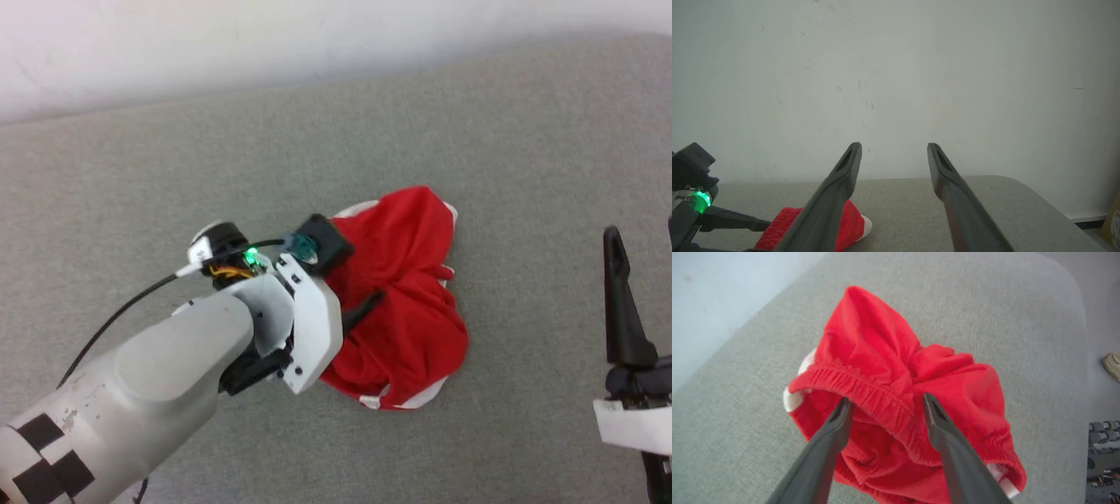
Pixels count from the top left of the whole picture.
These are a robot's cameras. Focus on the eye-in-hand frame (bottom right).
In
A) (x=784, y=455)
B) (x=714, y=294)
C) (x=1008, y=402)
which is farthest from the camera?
(x=714, y=294)

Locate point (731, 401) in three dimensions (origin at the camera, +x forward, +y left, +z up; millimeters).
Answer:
(197, 196, -33)

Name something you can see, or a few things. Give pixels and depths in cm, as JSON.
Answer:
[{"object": "garment", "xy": [881, 339], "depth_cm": 13.6}]

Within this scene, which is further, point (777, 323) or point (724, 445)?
point (777, 323)

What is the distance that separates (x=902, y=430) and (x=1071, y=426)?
0.21 m

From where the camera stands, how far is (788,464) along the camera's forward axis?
156mm

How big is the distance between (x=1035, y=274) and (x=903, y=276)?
22.9 cm

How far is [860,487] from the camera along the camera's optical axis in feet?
0.40

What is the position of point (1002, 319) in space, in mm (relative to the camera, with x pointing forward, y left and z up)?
(237, -152, 77)

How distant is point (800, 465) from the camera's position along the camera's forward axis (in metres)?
0.06

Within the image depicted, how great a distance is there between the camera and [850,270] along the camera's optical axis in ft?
1.01

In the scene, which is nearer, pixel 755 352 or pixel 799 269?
pixel 755 352

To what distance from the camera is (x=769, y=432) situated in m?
0.17

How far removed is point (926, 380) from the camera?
132 millimetres

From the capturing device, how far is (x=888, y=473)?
0.12 metres

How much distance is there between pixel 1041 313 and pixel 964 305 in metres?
0.12

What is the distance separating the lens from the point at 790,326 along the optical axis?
9.83 inches

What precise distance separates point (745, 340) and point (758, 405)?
12.5 centimetres
